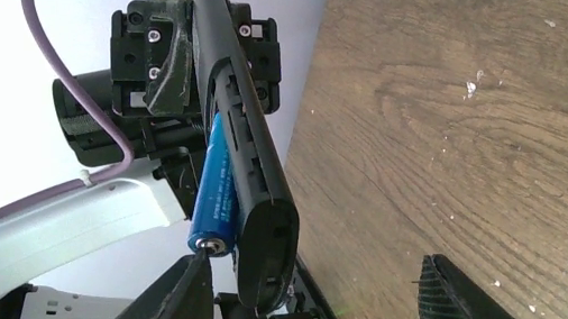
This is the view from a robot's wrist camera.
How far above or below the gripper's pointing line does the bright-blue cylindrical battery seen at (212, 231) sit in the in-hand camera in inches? up by 0.4 inches
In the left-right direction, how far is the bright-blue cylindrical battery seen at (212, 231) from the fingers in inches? left by 1.0 inches
